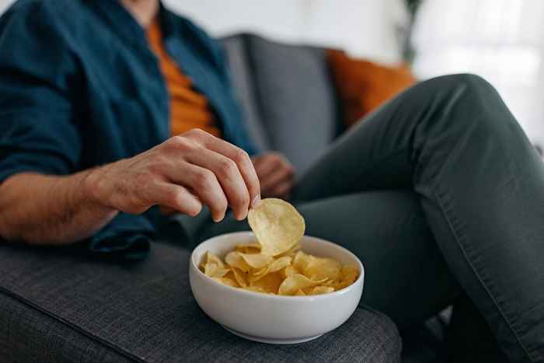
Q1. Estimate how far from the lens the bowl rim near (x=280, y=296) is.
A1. The camera is separated from the bowl rim near (x=280, y=296) by 627 mm.

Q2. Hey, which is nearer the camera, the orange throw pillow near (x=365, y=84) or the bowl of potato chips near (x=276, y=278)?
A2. Measured from the camera, the closer of the orange throw pillow near (x=365, y=84) and the bowl of potato chips near (x=276, y=278) is the bowl of potato chips.

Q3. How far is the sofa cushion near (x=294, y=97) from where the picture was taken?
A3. Relative to the camera, the sofa cushion near (x=294, y=97) sits at a depth of 1671 mm.

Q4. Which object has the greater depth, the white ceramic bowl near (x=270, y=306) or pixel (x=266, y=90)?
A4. Of the white ceramic bowl near (x=270, y=306) and pixel (x=266, y=90), the one with the larger depth is pixel (x=266, y=90).

